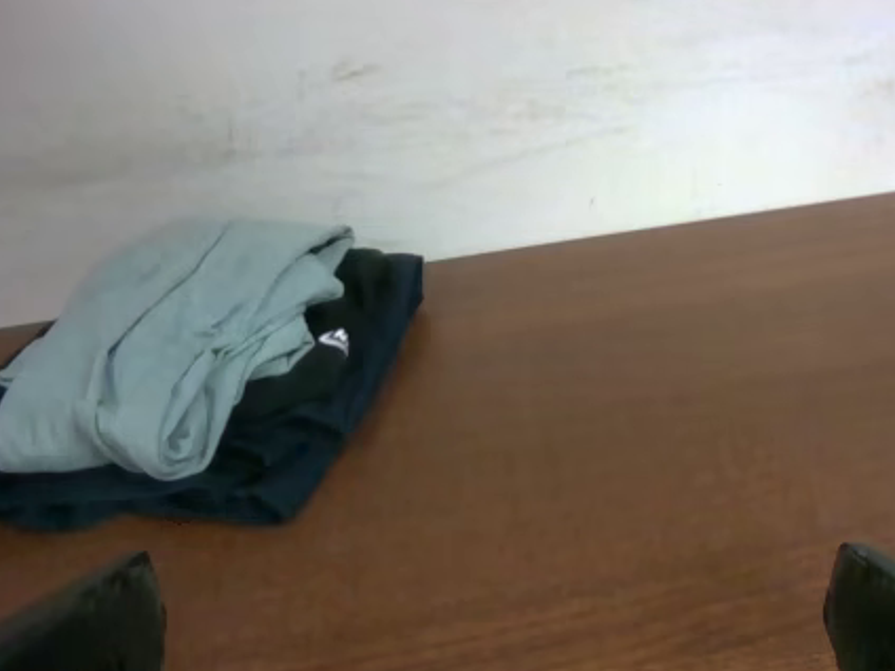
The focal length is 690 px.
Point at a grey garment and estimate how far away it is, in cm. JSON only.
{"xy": [182, 326], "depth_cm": 38.9}
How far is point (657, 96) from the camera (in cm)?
57.7
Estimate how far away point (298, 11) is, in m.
0.52
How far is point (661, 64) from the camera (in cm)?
56.6
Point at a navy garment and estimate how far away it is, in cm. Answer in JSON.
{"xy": [279, 448], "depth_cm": 36.7}
